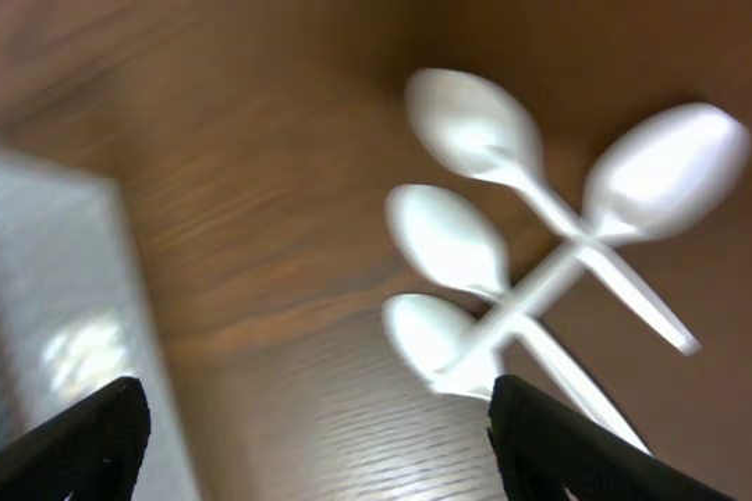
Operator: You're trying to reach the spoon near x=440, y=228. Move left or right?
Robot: Right
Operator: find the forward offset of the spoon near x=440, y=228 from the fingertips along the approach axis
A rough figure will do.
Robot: 14 cm
